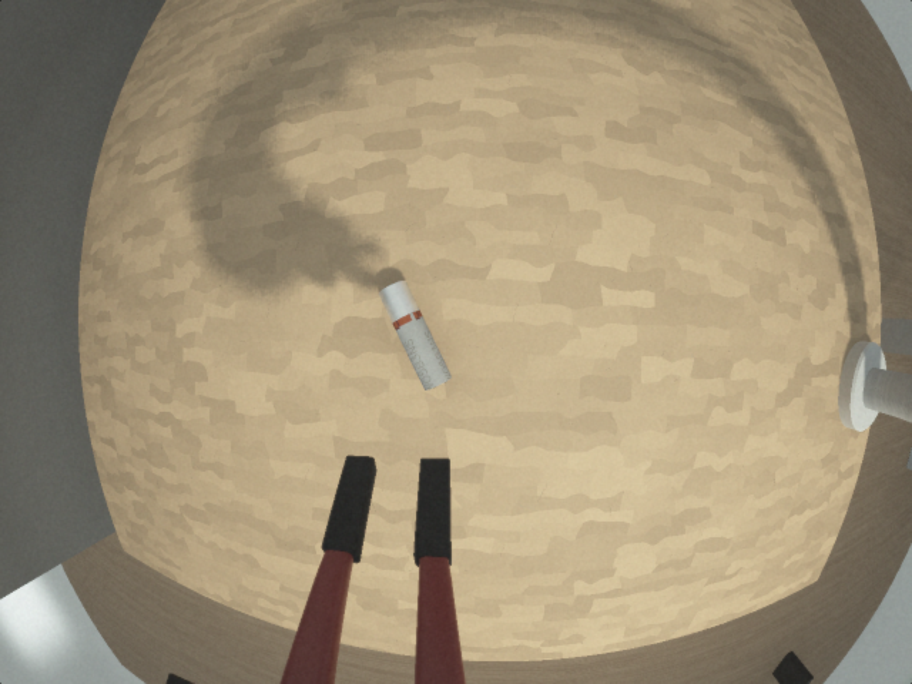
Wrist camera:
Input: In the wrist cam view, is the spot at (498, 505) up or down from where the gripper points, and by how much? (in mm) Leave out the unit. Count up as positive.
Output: -112
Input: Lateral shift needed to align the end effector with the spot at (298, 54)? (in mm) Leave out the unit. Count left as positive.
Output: +112
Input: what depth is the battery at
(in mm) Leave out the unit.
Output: 202
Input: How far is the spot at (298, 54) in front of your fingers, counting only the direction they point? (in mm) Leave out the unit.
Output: 224
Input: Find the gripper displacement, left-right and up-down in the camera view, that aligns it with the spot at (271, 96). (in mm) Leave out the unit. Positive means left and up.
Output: (+130, +172)
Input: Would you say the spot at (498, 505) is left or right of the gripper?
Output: right
